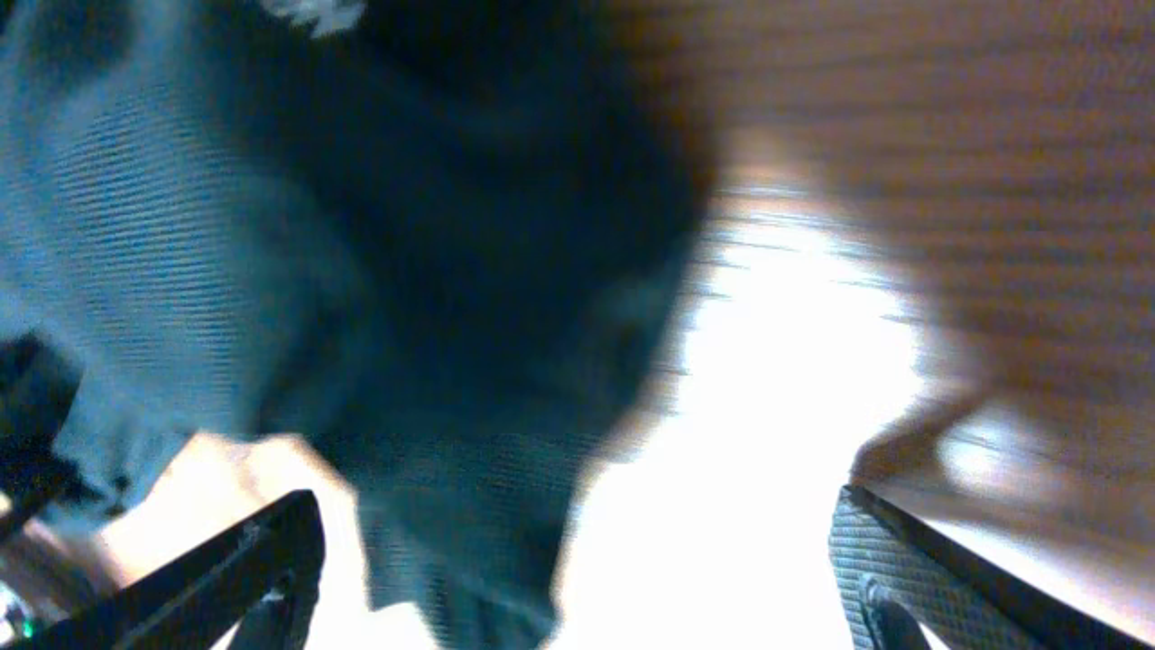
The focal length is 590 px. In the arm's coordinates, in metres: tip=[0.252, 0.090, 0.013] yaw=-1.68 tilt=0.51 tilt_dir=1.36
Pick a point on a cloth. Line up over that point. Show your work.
Cloth: pixel (488, 506)
Where the gripper would land: (570, 537)
Gap right in the image ≈ -0.006 m
Gap up in the image ≈ 0.013 m
Image right, in the arm's axes = (cos(yaw), sin(yaw)) = (cos(-1.68), sin(-1.68)) = (-0.109, -0.994)
Image up, in the arm's axes = (-sin(yaw), cos(yaw)) = (0.994, -0.109)
Move = gap right × image right + gap up × image up = -0.006 × (-0.109, -0.994) + 0.013 × (0.994, -0.109) = (0.014, 0.005) m
New position = tip + move = (0.252, 0.090) + (0.014, 0.005) = (0.266, 0.095) m
Length of the move = √(0.014² + 0.005²) = 0.015 m
Lined up before the move (within 0.02 m)? 0.015 < 0.02, so yes
